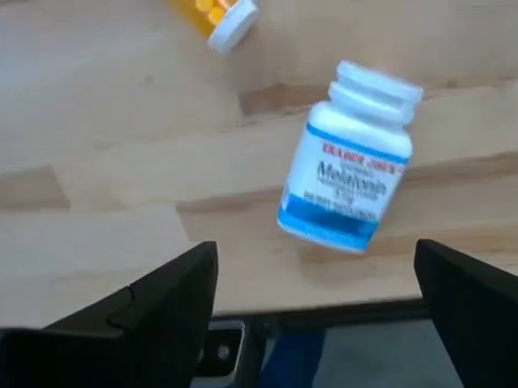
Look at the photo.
Give me the range from the camera to the white bottle located at (352, 156). Use millimetres. Tell me briefly. 151 millimetres from the camera.
Estimate how much forward motion is left before the fingertips draw even with the orange vial located at (222, 17). Use millimetres. Tell me briefly. 67 millimetres from the fingertips.
If I wanted my jaws lined up with the white bottle located at (352, 156), how far would I slide sideways, in millimetres? Tell me briefly. Should be 17 millimetres to the right.
The orange vial located at (222, 17) - right of the hand or not? no
how far is the white bottle located at (352, 156) off the gripper line vertically in the hand cam
Use millimetres. Tell me briefly. 18 millimetres up in the wrist view.
